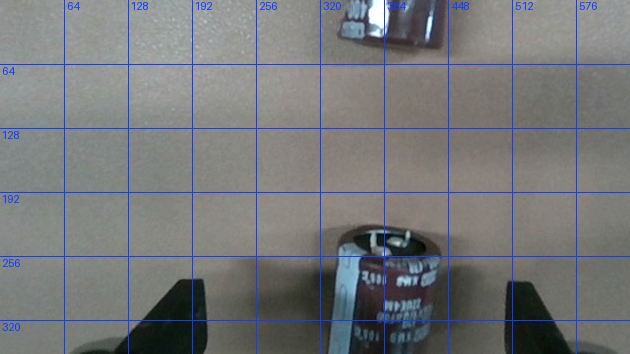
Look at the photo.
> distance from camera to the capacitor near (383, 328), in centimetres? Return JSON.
{"result_cm": 13.7}
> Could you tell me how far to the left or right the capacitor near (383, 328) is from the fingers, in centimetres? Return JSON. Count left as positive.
{"left_cm": -0.9}
